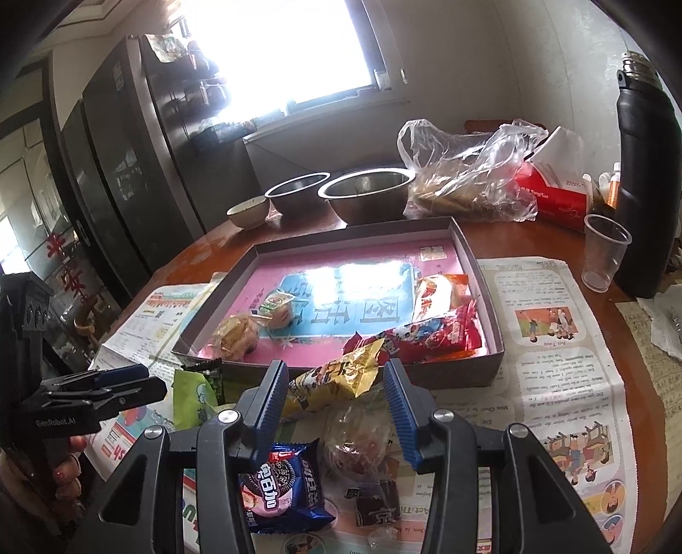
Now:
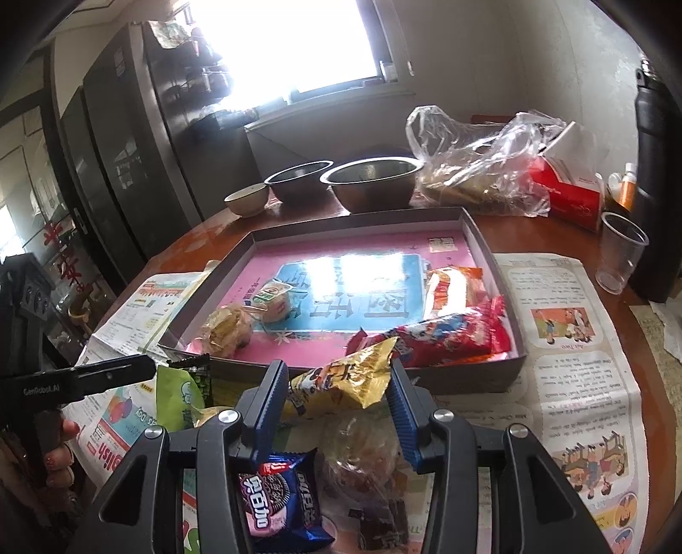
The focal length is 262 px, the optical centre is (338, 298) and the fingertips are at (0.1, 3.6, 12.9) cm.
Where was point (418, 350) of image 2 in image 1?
[404, 349]
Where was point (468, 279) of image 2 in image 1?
[453, 285]
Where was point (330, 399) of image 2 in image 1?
[329, 392]
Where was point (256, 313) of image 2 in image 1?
[262, 321]
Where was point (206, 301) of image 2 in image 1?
[215, 311]
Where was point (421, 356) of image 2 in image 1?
[407, 354]
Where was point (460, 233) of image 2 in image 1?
[449, 241]
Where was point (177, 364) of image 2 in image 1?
[191, 368]
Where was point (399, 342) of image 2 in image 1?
[389, 343]
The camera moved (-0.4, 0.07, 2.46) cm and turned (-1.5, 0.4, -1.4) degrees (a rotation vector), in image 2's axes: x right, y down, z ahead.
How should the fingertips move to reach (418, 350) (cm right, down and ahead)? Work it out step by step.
Same point in image 1: (404, 349)
Lens distortion: too large to triangulate
Estimated depth: about 13.9 cm
Right of the camera: about 4.5 cm
Down from the camera: about 2.9 cm
From the fingertips = (right, down, depth) - fingertips = (4.5, 2.9, 13.9) - (0.1, 3.6, 12.9) = (4.4, -0.7, 1.0) cm
Would the fingertips close on that exact spot? maybe
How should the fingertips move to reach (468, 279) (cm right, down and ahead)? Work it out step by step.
Same point in image 1: (453, 285)
Lens distortion: too large to triangulate
Estimated depth: about 19.2 cm
Right of the camera: about 10.4 cm
Down from the camera: about -1.5 cm
From the fingertips = (right, down, depth) - fingertips = (10.4, -1.5, 19.2) - (0.1, 3.6, 12.9) = (10.3, -5.1, 6.3) cm
Would the fingertips close on that exact spot? no
